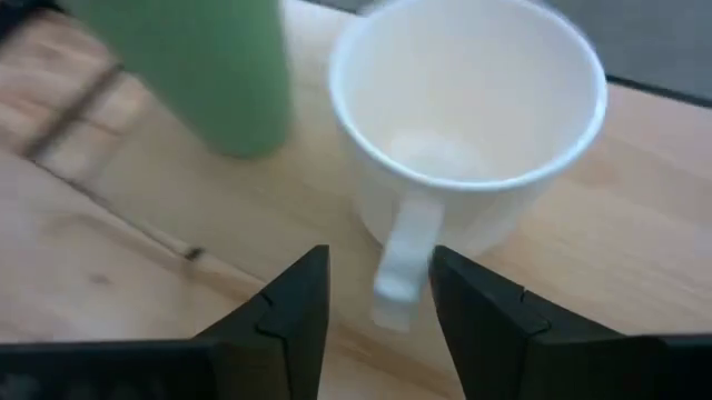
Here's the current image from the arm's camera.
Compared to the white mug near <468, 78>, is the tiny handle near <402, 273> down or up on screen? down
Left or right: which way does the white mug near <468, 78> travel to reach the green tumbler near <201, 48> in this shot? left
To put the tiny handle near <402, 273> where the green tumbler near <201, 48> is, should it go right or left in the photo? left
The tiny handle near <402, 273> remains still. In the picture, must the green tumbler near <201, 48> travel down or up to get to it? down
